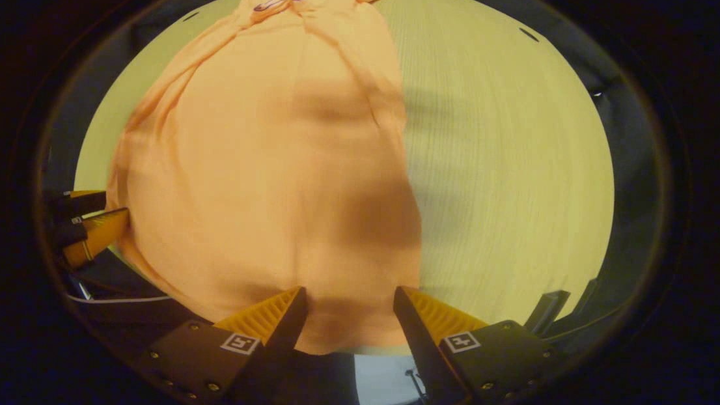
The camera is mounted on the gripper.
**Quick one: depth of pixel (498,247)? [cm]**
14.3 centimetres

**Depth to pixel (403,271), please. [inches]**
5.5 inches

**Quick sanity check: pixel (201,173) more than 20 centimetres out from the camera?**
no

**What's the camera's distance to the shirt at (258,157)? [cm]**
13.1 centimetres

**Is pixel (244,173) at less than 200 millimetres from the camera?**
yes

